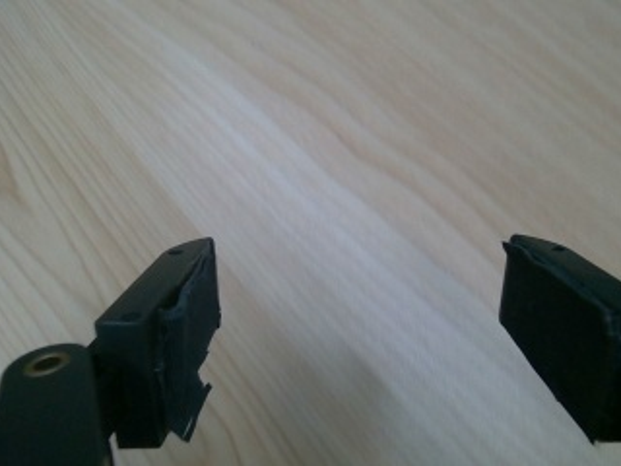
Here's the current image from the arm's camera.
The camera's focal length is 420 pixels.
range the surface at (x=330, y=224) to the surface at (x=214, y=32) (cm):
10.6
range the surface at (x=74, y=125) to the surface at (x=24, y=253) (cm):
5.1
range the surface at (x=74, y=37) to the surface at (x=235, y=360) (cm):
14.7
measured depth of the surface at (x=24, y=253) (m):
0.134
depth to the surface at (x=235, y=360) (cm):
13.0
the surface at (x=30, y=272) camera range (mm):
132
